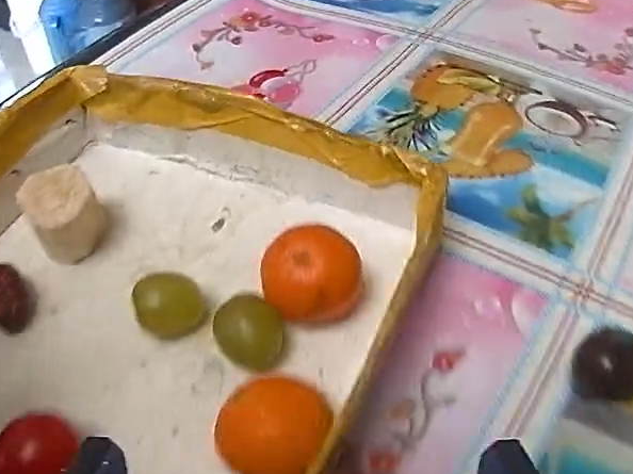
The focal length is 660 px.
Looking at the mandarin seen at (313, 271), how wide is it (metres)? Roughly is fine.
0.03 m.

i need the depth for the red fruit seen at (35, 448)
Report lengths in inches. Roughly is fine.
7 in.

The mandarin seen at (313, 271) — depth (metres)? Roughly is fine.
0.22 m.

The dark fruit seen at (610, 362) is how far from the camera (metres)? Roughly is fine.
0.19 m.

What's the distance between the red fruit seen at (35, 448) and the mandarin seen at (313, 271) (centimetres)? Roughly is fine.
11 cm.

